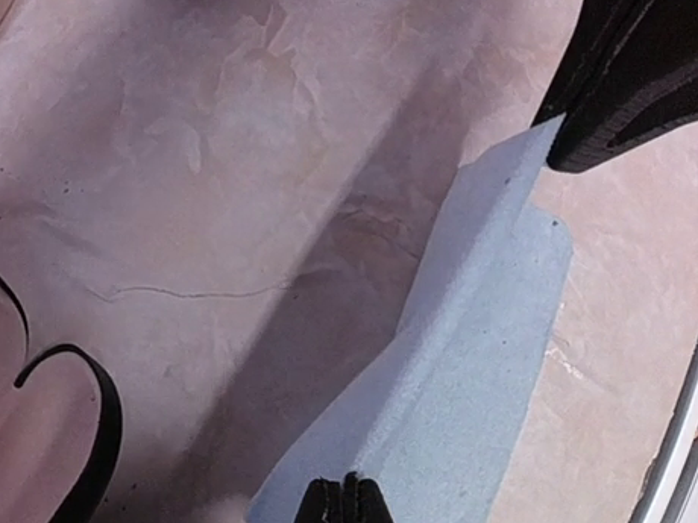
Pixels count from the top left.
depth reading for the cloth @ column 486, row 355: 17.5 centimeters.
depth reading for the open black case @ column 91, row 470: 10.6 centimeters.
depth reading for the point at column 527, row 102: 20.4 centimeters.
